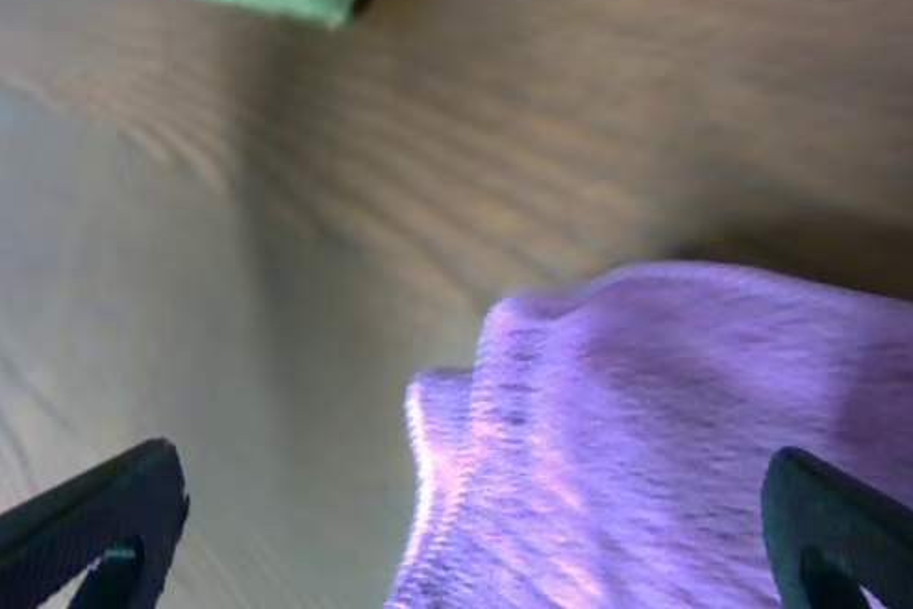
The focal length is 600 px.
What's the remaining forward stroke to the purple cloth at (x=684, y=367) (mm)? A rough figure will do. Spell it out.
Thirty-two millimetres.

The purple cloth at (x=684, y=367), left or right of the fingertips, and how much (mm)? A rough figure will do. Spell it out.
Right by forty-four millimetres.

Need the vertical delta between the gripper's pointing axis and the purple cloth at (x=684, y=367) in tool coordinates. [mm] A rough figure will do. Spell it out.
Up by three millimetres.

